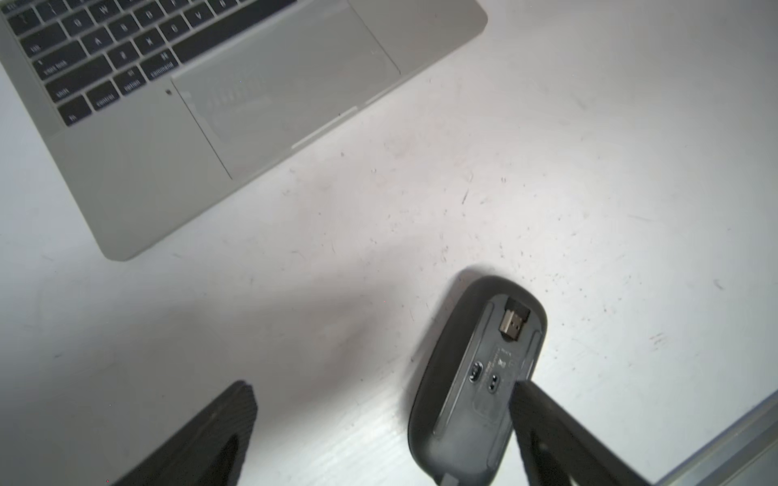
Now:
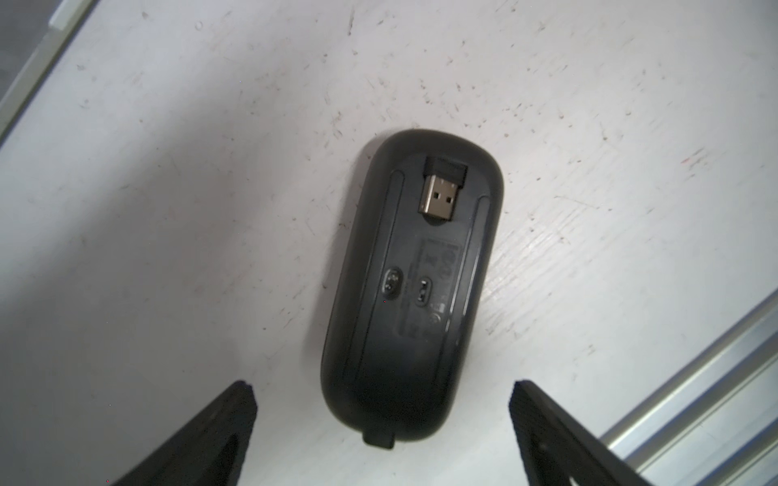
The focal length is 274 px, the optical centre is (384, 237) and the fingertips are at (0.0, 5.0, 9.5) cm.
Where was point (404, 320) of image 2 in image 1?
[479, 399]
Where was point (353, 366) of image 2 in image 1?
[441, 422]
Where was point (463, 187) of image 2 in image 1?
[526, 322]
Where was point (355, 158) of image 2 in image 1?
[451, 277]
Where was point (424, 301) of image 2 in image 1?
[493, 390]
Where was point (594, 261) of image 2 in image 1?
[593, 390]
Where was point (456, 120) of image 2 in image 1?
[518, 272]
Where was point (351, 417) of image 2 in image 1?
[430, 463]
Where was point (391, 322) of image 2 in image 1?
[471, 398]
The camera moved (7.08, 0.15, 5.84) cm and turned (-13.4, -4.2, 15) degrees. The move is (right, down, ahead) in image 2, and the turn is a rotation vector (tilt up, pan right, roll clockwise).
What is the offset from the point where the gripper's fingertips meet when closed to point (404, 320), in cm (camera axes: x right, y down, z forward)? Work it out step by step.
Same point in image 1: (479, 399)
Lens distortion: small
With the camera's turn undone = (479, 399) rotated by (13.4, 4.2, -15) degrees = (521, 296)
Parallax in x = 521 - 404 = 117 px
Pixels from centre = 521 - 384 = 137 px
Depth = (focal length * move right - pixels from centre * move ahead) / parallax = (274 * 7.08 - 137 * 5.84) / 117 = (1939.92 - 800.08) / 117 = 1139.84 / 117 = 9.7 cm
Right of the camera ≈ 0.7 cm
Down from the camera ≈ 2.8 cm
Offset = (right, down, depth) - fingertips = (0.7, 2.8, 9.7) - (0.0, 5.0, 9.5) = (0.7, -2.2, 0.2) cm
Would the fingertips close on that exact spot? no
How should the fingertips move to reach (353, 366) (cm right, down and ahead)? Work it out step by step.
Same point in image 1: (441, 422)
Lens distortion: small
With the camera's turn undone = (441, 422) rotated by (13.4, 4.2, -15) degrees = (489, 323)
Parallax in x = 489 - 353 = 136 px
Pixels from centre = 489 - 384 = 105 px
Depth = (focal length * move right - pixels from centre * move ahead) / parallax = (274 * 7.08 - 105 * 5.84) / 136 = (1939.92 - 613.2) / 136 = 1326.72 / 136 = 9.8 cm
Right of the camera ≈ -1.1 cm
Down from the camera ≈ 4.3 cm
Offset = (right, down, depth) - fingertips = (-1.1, 4.3, 9.8) - (0.0, 5.0, 9.5) = (-1.1, -0.7, 0.3) cm
Would the fingertips close on that exact spot? maybe
